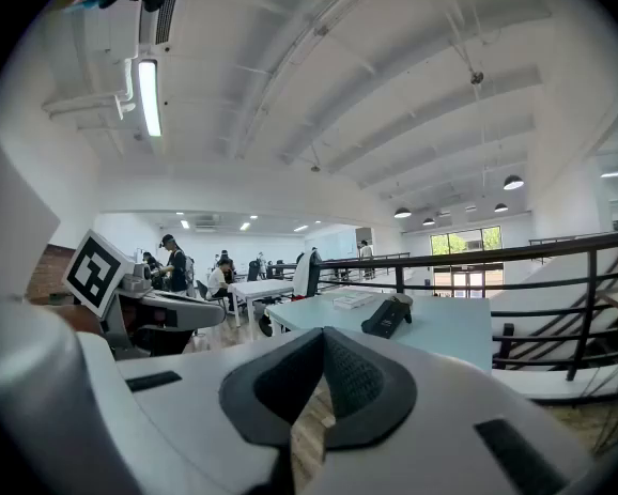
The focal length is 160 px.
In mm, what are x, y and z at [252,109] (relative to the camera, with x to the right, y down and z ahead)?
(-979, -2287, 2166)

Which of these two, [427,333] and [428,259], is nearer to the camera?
[427,333]

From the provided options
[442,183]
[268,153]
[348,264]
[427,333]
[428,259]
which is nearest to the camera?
[427,333]

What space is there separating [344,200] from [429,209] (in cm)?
378.0

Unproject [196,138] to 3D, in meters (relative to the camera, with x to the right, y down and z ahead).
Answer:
(-2.392, -2.253, 2.662)

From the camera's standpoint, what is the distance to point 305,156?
3800mm

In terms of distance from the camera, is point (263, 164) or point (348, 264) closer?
point (348, 264)

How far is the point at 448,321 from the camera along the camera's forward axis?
1.660 feet

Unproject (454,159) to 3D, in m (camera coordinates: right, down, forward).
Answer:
(4.050, -2.518, 3.174)

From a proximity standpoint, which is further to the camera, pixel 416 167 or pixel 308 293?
pixel 416 167

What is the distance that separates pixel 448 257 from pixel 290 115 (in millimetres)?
3309

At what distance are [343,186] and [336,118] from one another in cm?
262.5

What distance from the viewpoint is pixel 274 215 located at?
399.4cm

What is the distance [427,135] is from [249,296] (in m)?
4.85

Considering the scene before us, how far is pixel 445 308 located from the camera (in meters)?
0.64

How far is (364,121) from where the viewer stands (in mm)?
2782

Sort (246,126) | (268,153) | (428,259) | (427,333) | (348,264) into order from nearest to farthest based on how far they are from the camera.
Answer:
(427,333), (428,259), (348,264), (246,126), (268,153)

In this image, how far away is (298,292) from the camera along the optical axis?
176.5 centimetres

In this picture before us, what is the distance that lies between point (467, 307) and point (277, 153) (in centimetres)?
421.8

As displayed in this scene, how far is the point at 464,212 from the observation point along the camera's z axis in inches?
175.77

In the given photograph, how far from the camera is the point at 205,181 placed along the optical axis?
3.19 meters

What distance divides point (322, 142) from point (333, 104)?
107.3cm

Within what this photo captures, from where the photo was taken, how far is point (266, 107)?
2.12 m
